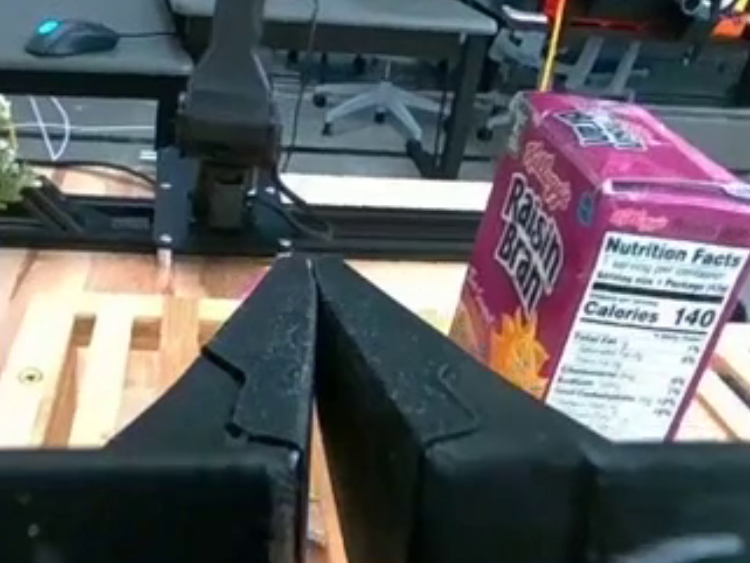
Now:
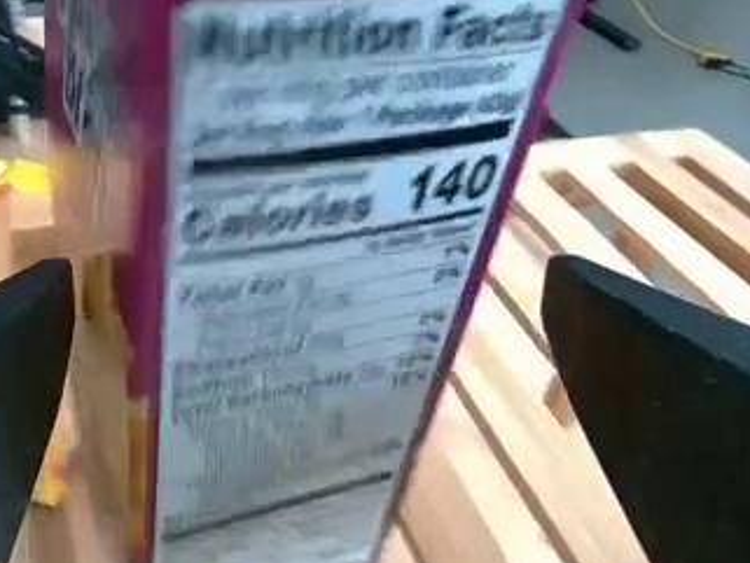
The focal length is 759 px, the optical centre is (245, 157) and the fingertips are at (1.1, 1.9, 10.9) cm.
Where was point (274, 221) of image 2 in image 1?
[619, 313]
